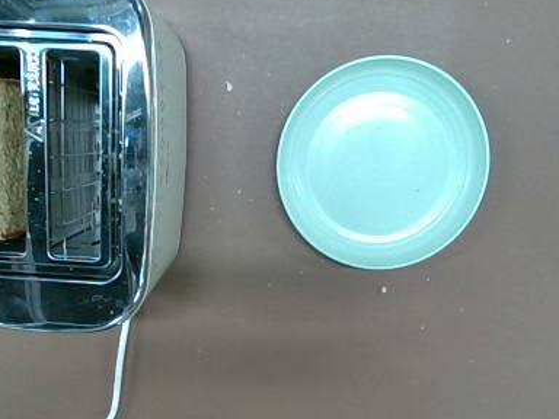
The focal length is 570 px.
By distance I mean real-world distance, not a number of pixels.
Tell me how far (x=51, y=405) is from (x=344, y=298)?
1.102 ft

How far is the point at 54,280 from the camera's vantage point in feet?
1.25

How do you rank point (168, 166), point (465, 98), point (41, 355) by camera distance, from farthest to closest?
1. point (41, 355)
2. point (465, 98)
3. point (168, 166)

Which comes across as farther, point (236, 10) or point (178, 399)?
point (178, 399)

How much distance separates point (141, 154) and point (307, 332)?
29.0 centimetres

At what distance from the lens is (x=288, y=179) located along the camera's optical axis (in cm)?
54.6

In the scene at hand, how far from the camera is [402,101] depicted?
547 millimetres

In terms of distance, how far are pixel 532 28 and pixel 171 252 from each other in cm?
39.2

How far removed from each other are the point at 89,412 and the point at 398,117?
1.454ft

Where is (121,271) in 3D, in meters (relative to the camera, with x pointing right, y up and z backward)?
(-0.109, -0.043, -0.383)

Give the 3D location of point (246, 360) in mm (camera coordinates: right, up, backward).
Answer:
(-35, -159, -582)

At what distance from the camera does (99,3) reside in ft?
1.18

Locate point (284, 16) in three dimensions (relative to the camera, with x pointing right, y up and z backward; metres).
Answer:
(0.004, 0.178, -0.542)

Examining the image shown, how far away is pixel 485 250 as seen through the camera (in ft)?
1.89

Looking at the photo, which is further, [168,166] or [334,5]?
[334,5]

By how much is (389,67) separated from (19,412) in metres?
0.52

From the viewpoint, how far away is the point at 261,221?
565 mm

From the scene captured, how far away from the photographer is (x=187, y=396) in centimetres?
58.6

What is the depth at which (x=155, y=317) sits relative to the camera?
574mm

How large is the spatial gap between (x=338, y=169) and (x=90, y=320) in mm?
279

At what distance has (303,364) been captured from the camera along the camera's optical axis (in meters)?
0.58

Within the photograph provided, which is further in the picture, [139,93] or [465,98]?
[465,98]

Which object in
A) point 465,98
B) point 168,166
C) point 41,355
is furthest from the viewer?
point 41,355
